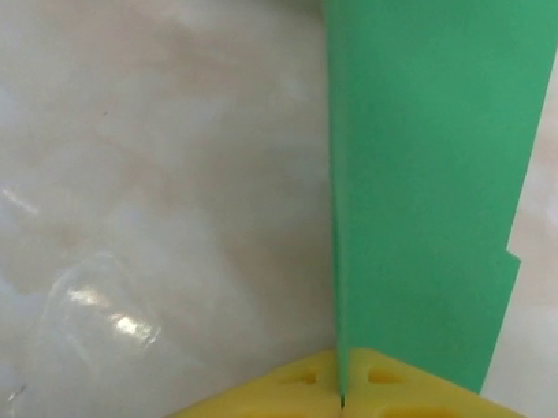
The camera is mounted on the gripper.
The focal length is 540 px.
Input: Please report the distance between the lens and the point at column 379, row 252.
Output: Estimated at 0.117 m.
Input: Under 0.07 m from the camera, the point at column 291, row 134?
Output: no
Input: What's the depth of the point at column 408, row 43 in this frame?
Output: 0.131 m or so.
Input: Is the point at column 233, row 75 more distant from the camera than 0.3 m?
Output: no
